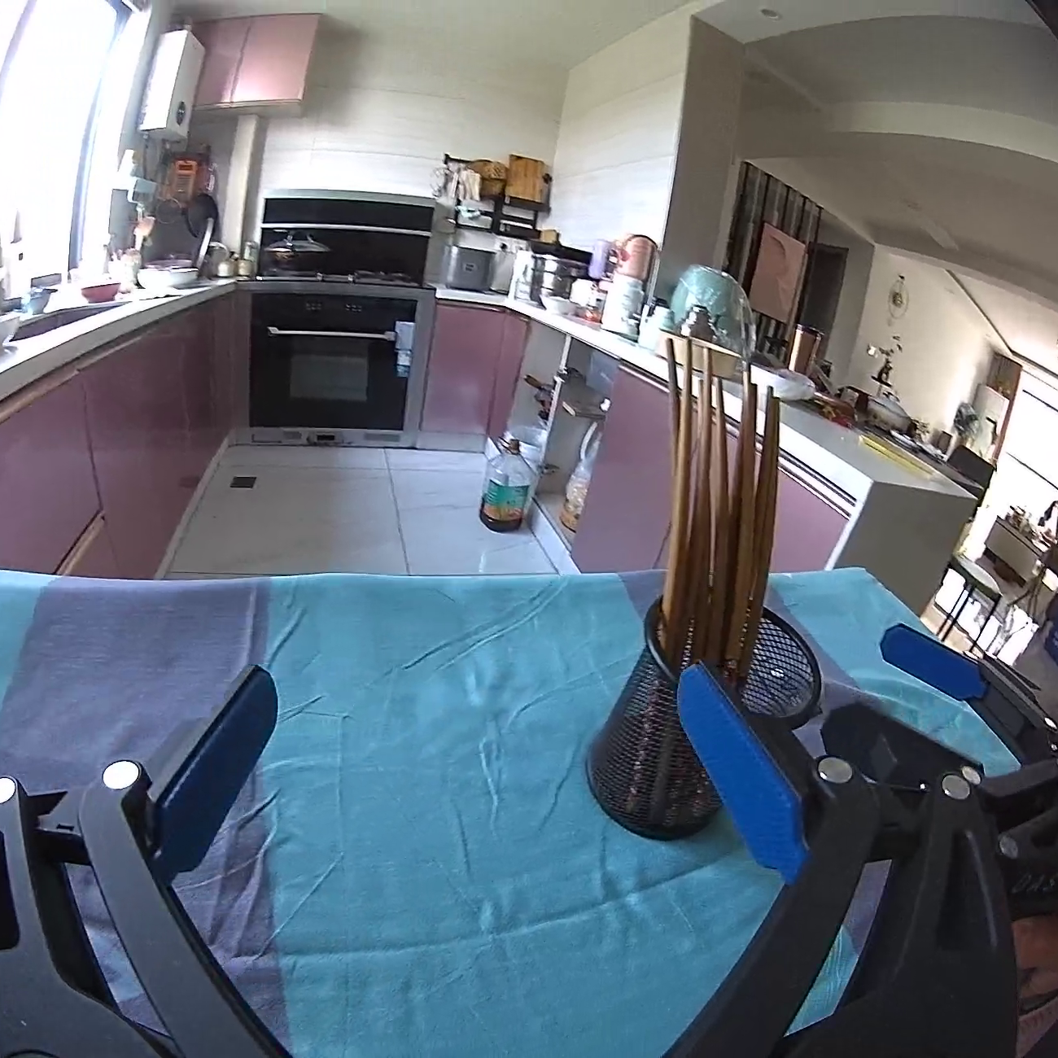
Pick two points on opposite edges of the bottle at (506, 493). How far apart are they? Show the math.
Physical size ~ 33.7 cm
Endpoints: (499, 532), (518, 441)
Size in pixels = sqrt((518 - 499)**2 + (532 - 441)**2) = 93 px
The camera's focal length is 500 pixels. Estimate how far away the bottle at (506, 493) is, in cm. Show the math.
Distance from the camera = focal length * physical size / size in pixels = 500 * 33.7 / 93 = 181.2 cm
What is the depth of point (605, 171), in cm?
174.3
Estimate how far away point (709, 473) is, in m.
0.205
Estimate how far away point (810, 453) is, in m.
0.658
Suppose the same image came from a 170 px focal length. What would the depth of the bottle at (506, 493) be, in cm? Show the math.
Distance from the camera = focal length * physical size / size in pixels = 170 * 33.7 / 93 = 61.6 cm
